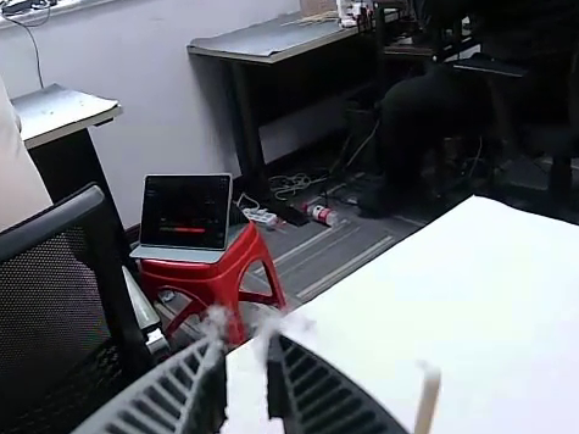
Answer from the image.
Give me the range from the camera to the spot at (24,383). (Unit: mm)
629 mm
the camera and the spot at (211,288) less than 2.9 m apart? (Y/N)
Y
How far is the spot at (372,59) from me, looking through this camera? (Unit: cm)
251.9 cm
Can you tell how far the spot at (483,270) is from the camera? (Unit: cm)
62.3 cm
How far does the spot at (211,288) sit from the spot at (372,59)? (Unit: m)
1.626 m
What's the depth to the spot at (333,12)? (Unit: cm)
239.4 cm
